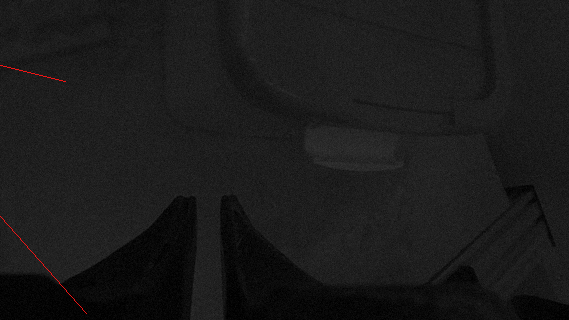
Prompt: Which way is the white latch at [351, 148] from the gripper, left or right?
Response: right

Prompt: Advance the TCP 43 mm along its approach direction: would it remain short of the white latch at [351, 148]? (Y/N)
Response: Y

